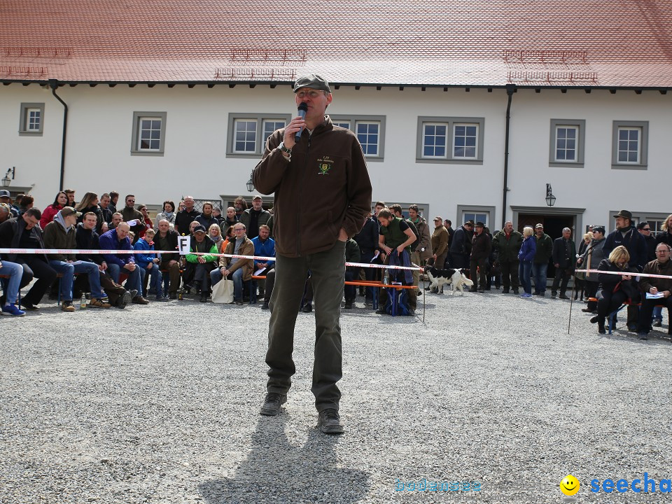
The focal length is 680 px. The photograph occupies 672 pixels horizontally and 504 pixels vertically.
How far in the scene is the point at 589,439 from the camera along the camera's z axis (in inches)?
159

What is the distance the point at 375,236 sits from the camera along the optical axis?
488 inches

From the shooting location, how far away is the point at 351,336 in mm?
8350

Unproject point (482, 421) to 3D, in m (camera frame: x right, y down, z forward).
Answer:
(0.94, 1.08, 4.34)

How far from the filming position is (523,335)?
361 inches

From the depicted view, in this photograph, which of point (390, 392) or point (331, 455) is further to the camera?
point (390, 392)

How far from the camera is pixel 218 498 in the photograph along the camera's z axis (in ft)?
9.66

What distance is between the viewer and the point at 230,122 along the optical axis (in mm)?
22826

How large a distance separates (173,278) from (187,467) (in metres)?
10.0

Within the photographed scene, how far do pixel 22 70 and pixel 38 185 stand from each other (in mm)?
4161

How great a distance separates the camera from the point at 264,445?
368cm

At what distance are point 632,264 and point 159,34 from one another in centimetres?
2060

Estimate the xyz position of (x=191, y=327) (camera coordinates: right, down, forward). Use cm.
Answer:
(-184, 96, 870)

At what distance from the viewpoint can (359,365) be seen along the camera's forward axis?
20.7ft

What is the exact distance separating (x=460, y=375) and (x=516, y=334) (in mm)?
3513

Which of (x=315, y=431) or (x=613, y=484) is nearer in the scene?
(x=613, y=484)

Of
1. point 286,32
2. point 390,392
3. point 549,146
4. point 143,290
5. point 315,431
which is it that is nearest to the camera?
point 315,431

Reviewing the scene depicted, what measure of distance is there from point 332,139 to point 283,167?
377 mm

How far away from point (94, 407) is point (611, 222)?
19.7m

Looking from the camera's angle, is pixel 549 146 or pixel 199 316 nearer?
pixel 199 316

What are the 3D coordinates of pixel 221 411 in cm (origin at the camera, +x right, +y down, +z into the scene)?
(-73, 102, 436)

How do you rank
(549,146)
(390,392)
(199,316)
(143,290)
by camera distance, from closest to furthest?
1. (390,392)
2. (199,316)
3. (143,290)
4. (549,146)

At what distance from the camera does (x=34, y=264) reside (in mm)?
9969
